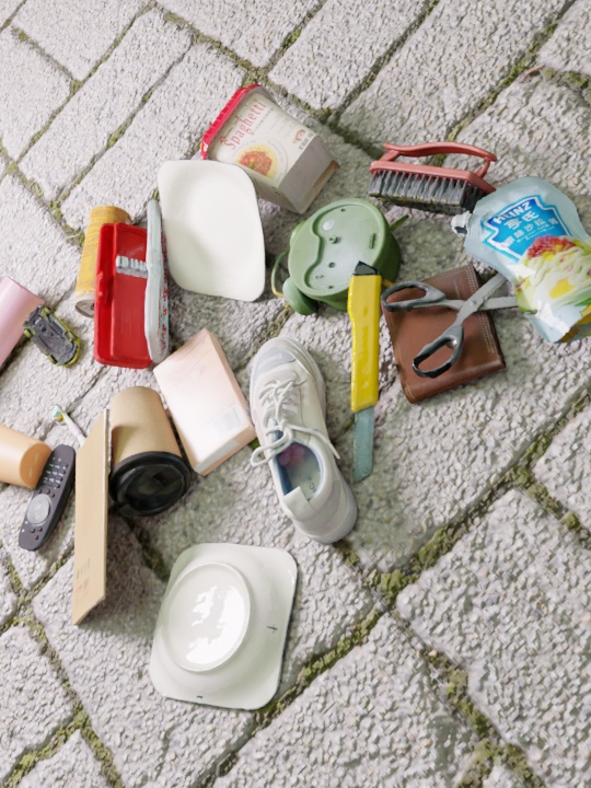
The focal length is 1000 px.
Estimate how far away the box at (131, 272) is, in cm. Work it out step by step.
Opposite edges: (149, 201), (148, 366)
True size across the view ≈ 20.2 cm
Size in the image = √((149 - 148)² + (366 - 201)²) = 165 px
Depth = focal length · true size / size in the image = 1000 · 20.2 / 165 = 122.4 cm
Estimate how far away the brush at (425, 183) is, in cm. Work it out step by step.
Opposite edges: (370, 181), (495, 189)
True size across the view ≈ 13.1 cm
Size in the image = √((495 - 370)² + (189 - 181)²) = 125 px
Depth = focal length · true size / size in the image = 1000 · 13.1 / 125 = 104.8 cm
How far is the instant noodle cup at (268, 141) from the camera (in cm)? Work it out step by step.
Opposite edges: (218, 113), (323, 188)
True size across the view ≈ 15.0 cm
Size in the image = √((323 - 218)² + (188 - 113)²) = 129 px
Depth = focal length · true size / size in the image = 1000 · 15.0 / 129 = 116.3 cm
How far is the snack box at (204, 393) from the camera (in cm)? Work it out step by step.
Opposite edges: (178, 348), (230, 457)
True size across the view ≈ 13.6 cm
Size in the image = √((230 - 178)² + (457 - 348)²) = 121 px
Depth = focal length · true size / size in the image = 1000 · 13.6 / 121 = 112.4 cm
